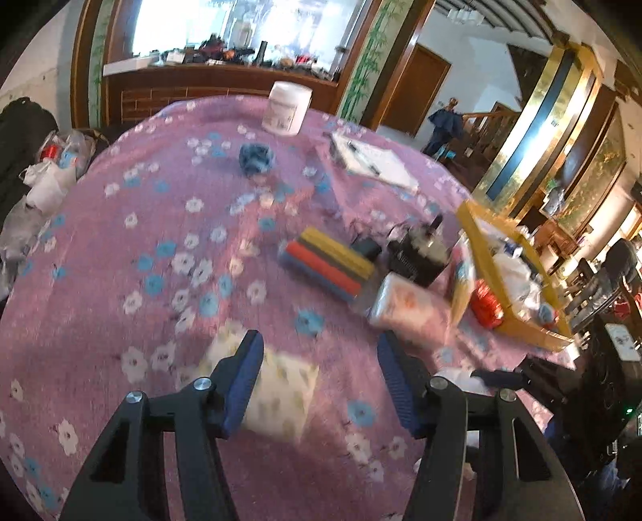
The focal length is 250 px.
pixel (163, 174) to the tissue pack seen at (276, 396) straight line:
31.2 centimetres.
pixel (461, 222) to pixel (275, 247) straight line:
40.3 centimetres.
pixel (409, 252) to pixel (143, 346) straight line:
25.8 centimetres.
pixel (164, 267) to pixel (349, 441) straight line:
21.1 centimetres.
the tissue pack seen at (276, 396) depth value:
15.1 centimetres.
